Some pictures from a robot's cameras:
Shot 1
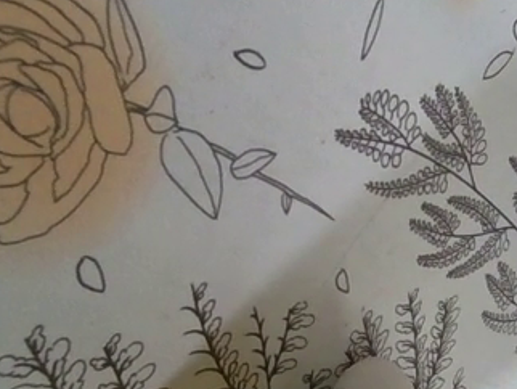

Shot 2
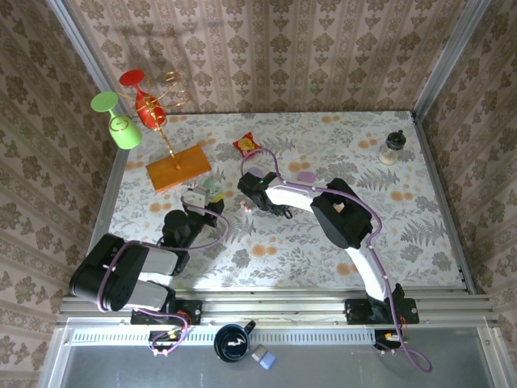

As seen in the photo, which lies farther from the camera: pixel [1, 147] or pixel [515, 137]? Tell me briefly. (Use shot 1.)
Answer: Pixel [515, 137], I'd say.
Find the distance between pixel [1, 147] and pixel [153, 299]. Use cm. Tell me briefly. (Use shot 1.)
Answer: Roughly 2.4 centimetres in a straight line.
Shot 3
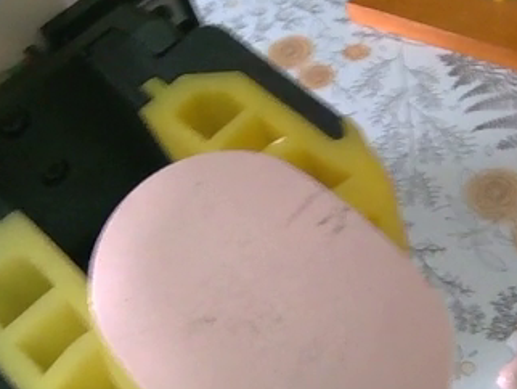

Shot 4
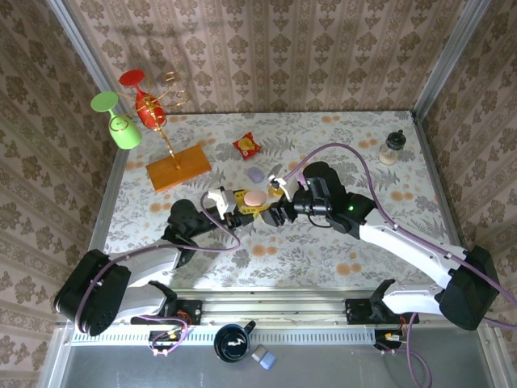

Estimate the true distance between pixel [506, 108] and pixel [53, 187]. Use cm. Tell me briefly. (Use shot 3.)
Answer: roughly 35.9 centimetres
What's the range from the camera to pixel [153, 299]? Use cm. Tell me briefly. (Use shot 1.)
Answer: Roughly 7.5 centimetres.
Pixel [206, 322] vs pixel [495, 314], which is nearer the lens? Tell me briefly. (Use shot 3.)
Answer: Should be pixel [206, 322].
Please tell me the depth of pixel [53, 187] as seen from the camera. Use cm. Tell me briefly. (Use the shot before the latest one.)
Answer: Pixel [53, 187] sits about 13.6 centimetres away.
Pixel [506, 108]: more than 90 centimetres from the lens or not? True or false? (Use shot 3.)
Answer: false
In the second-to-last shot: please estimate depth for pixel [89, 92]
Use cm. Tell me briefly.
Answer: 13.8 centimetres from the camera.
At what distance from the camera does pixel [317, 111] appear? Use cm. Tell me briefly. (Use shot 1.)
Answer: 8.1 centimetres from the camera.
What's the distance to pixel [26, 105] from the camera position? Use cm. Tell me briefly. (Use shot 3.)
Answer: Roughly 13.3 centimetres.
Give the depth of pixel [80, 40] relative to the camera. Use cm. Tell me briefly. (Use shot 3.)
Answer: I'd say 13.7 centimetres.
